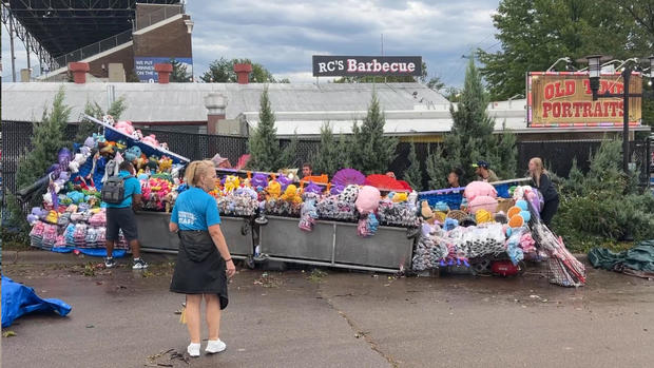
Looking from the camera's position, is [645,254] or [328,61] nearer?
[645,254]

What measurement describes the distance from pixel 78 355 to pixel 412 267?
4.81 m

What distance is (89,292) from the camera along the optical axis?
7.37 meters

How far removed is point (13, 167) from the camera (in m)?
10.6

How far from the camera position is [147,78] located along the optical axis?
145 ft

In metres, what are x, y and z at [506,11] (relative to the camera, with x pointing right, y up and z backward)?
(10.80, 10.39, -35.94)

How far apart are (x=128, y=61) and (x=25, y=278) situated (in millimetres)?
42823

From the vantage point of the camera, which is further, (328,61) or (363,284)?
(328,61)

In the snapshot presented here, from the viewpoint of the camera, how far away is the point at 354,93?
31.4 m

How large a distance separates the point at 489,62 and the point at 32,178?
3181 centimetres

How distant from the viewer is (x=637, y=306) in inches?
281

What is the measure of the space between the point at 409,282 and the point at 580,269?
7.71ft

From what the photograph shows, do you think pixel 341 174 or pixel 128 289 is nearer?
pixel 128 289

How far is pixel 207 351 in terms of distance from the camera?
5.09 m

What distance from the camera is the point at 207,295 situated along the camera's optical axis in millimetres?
5043

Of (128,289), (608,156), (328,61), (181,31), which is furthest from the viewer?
(181,31)

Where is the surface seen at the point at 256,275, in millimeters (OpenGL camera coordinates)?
(-1000, -1308, -8531)

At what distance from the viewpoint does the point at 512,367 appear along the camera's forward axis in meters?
4.94

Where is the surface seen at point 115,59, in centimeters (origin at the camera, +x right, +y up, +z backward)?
(-1665, 980, -4712)

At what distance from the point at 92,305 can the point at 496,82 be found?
3433cm

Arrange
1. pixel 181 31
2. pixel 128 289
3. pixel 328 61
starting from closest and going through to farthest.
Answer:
pixel 128 289, pixel 328 61, pixel 181 31

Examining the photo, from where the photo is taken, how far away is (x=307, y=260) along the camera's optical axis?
8.73 m

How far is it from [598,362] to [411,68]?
105 ft
